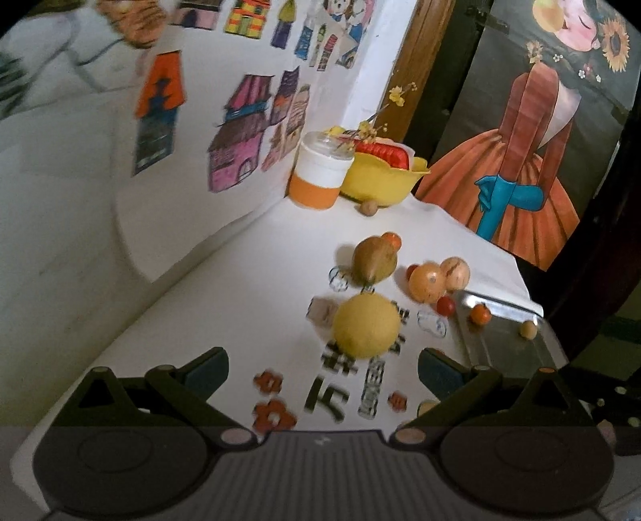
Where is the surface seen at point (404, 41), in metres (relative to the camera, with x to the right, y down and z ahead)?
(0.177, -0.511, 0.472)

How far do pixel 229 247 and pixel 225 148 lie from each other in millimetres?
120

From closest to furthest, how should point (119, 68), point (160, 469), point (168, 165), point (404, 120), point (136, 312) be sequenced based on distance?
1. point (160, 469)
2. point (119, 68)
3. point (168, 165)
4. point (136, 312)
5. point (404, 120)

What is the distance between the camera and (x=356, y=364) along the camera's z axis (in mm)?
251

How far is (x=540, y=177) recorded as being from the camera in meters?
0.718

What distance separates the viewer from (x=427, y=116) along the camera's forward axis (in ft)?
2.406

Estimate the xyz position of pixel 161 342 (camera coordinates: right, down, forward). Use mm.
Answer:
(-125, 50, 203)

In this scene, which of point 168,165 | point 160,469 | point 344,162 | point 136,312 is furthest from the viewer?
point 344,162

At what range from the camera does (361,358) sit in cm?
24.2

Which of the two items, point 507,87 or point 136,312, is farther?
point 507,87

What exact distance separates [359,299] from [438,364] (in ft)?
0.427

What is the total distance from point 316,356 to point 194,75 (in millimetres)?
235

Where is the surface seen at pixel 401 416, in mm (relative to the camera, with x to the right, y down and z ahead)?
(64, 113, 219)

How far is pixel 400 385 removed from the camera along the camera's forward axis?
9.67 inches

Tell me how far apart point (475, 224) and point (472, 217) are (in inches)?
1.03

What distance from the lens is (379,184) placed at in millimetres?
479

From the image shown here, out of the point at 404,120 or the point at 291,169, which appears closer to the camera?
the point at 291,169

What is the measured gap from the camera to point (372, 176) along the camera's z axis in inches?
18.39

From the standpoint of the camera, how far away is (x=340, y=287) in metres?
0.328

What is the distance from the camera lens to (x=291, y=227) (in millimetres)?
393

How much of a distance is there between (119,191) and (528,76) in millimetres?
994

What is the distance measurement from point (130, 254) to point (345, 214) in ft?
1.197

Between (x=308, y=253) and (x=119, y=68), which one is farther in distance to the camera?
(x=308, y=253)
